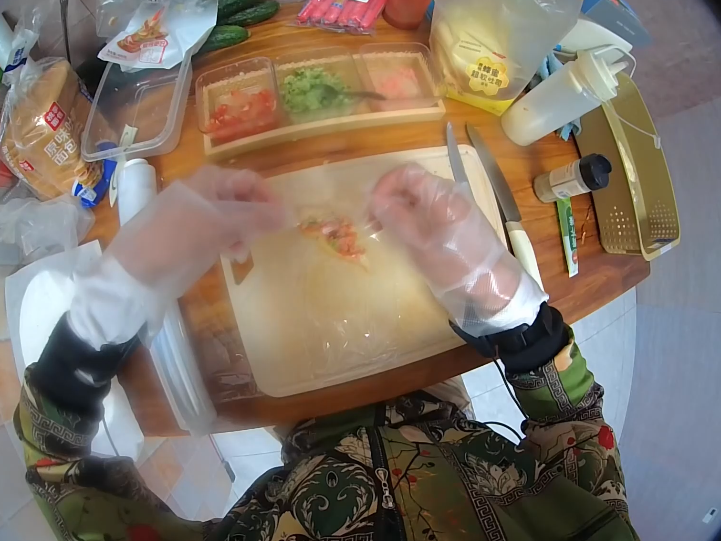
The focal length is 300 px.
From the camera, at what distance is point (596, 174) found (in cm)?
24.0

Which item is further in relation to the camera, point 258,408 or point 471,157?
point 471,157

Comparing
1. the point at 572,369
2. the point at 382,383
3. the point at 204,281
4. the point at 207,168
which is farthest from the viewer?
the point at 382,383

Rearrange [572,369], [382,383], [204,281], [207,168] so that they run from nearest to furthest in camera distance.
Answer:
[207,168] < [572,369] < [204,281] < [382,383]

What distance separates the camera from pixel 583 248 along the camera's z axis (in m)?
0.371

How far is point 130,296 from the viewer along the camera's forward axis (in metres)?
0.150

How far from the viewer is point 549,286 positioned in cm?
36.3

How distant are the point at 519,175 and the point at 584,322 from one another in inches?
53.35

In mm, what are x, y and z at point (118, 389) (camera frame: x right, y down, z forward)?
(-293, 144, 244)

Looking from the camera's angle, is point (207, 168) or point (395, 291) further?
point (395, 291)

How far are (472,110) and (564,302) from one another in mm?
311

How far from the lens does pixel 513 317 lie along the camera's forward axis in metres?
0.216

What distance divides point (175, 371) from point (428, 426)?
30.2 centimetres

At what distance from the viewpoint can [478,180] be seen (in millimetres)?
336

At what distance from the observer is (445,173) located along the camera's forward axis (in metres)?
0.332

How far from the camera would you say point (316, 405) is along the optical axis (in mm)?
315

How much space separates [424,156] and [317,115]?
0.432 ft

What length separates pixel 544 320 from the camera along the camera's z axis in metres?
0.212

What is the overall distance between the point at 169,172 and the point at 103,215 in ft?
0.368

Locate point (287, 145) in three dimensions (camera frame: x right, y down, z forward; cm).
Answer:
(-8.2, -14.3, 30.6)

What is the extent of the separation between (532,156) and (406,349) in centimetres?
33.0

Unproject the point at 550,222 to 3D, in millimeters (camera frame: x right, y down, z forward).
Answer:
(280, -71, 362)

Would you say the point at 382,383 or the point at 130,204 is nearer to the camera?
the point at 130,204
